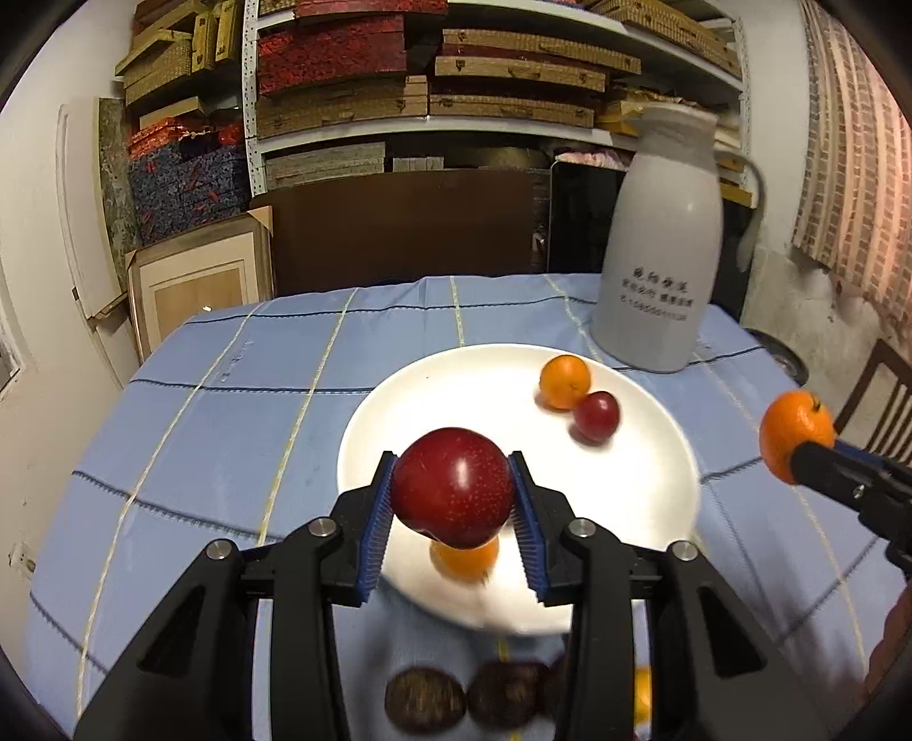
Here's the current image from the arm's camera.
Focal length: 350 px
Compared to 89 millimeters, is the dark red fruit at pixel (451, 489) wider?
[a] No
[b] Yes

[a]

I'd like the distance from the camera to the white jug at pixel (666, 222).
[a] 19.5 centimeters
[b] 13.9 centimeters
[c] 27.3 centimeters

[c]

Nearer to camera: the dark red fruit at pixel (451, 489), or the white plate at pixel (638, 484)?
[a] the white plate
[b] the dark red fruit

[b]

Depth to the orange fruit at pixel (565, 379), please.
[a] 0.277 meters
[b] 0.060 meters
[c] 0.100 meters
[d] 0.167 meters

[a]

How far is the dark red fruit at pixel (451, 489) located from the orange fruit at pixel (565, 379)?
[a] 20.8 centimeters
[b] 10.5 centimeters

[a]

